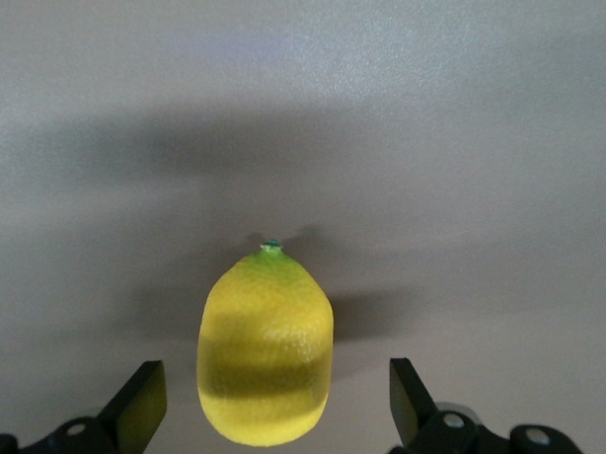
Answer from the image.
> Order pixel column 54, row 90 and pixel column 41, row 441 by distance to the camera: which is closest?
pixel column 41, row 441
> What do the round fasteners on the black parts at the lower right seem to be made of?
They seem to be made of metal.
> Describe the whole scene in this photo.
A yellow lemon with a greenish top sits on a plain grey surface. Two black gripper fingers reach in from the lower left and lower right, on either side of it. Soft, dark shadows fall across the surface and over part of the fruit.
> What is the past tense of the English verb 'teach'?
The past tense of 'teach' is 'taught'.
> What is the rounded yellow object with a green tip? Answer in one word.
Lemon
> camera to the lemon at pixel column 265, row 345 distance pls
I need it in meters.
0.14
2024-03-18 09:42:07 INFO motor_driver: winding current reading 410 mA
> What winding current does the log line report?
410 mA
